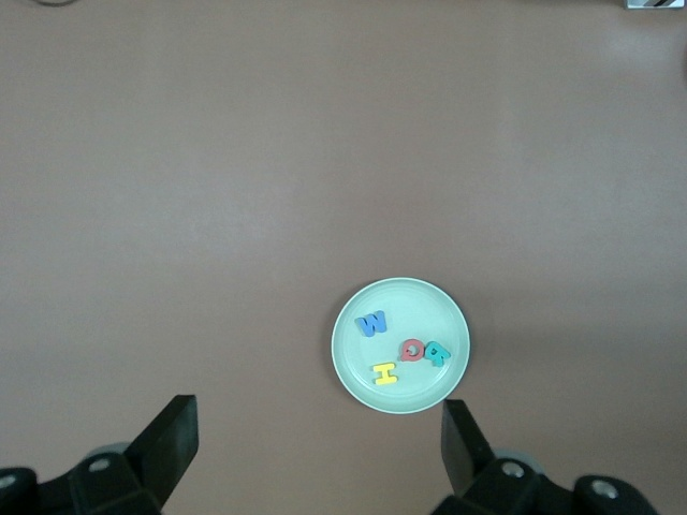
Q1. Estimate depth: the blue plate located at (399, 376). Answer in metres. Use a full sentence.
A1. Measured from the camera, the blue plate located at (399, 376) is 0.621 metres away.

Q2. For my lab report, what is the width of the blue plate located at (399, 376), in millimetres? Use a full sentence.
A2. The breadth of the blue plate located at (399, 376) is about 197 millimetres.

